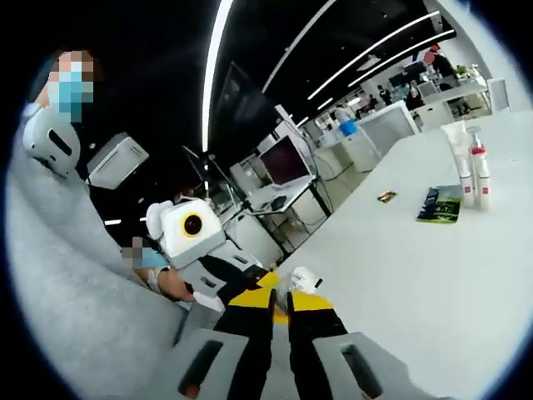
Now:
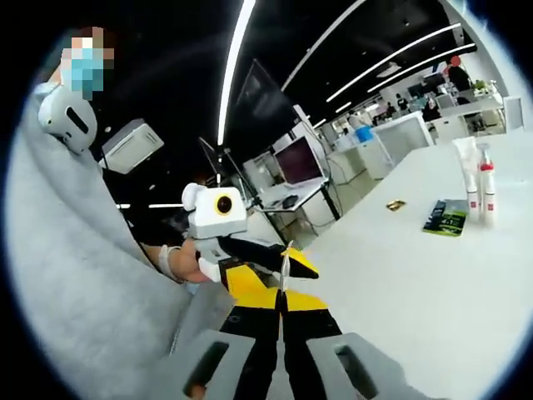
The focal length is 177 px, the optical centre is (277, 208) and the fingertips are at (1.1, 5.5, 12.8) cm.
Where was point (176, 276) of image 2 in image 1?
[168, 293]
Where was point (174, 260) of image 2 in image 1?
[163, 280]
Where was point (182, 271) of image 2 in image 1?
[173, 290]
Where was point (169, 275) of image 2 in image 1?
[161, 293]
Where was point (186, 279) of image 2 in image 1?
[179, 298]
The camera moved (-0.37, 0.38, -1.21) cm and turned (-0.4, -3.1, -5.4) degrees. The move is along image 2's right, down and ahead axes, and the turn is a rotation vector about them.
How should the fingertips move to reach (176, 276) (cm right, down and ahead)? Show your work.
Same point in image 1: (168, 293)
Lens distortion: too large to triangulate
Estimated depth ≈ 25.4 cm
Right of the camera ≈ -17.4 cm
Down from the camera ≈ 11.7 cm
From the fingertips = (right, down, depth) - fingertips = (-17.4, 11.7, 25.4) - (1.1, 5.5, 12.8) = (-18.5, 6.2, 12.6) cm
Is that point where the fingertips would close? no
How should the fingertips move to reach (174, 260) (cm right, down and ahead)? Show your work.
Same point in image 1: (163, 280)
Lens distortion: too large to triangulate
Estimated depth ≈ 25.0 cm
Right of the camera ≈ -17.2 cm
Down from the camera ≈ 8.6 cm
From the fingertips = (right, down, depth) - fingertips = (-17.2, 8.6, 25.0) - (1.1, 5.5, 12.8) = (-18.3, 3.1, 12.2) cm
Is that point where the fingertips would close? no
